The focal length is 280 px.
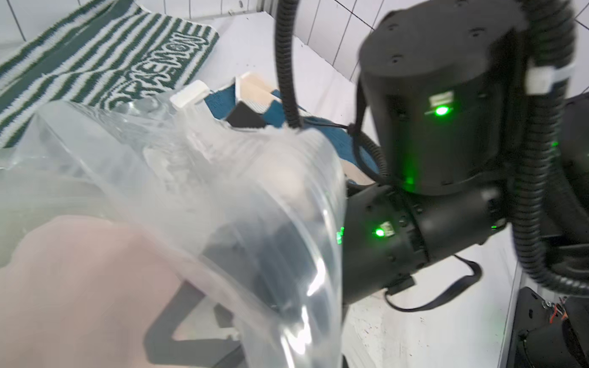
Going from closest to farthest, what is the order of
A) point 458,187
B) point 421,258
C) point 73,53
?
point 458,187 < point 421,258 < point 73,53

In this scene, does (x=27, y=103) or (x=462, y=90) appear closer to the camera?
(x=462, y=90)

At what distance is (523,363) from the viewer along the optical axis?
12.31 inches

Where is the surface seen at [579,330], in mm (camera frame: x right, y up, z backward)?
(299, -144, -263)

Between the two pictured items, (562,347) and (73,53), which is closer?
(562,347)

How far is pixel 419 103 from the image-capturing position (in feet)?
0.316

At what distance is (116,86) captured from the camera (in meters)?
0.375

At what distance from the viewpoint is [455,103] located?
9.2cm

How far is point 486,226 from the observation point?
0.427ft

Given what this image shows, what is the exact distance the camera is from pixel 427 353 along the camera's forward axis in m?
0.300

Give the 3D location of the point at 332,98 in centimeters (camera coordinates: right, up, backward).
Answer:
(7.6, 14.9, -54.6)

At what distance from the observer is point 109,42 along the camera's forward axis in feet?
1.389

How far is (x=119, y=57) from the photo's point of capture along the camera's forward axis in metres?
0.414

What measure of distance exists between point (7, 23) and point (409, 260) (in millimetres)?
534

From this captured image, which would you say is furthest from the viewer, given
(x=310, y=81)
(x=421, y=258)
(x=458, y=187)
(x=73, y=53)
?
(x=310, y=81)

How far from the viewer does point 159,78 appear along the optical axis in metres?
0.390

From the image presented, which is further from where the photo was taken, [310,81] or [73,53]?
[310,81]

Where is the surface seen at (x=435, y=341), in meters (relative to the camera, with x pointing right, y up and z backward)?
(0.168, -0.174, -0.312)

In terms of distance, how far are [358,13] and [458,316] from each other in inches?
21.30

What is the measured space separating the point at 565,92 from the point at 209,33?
0.513 meters

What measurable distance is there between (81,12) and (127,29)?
5.9 centimetres

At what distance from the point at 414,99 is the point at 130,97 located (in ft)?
1.173

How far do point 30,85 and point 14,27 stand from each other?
0.399 ft
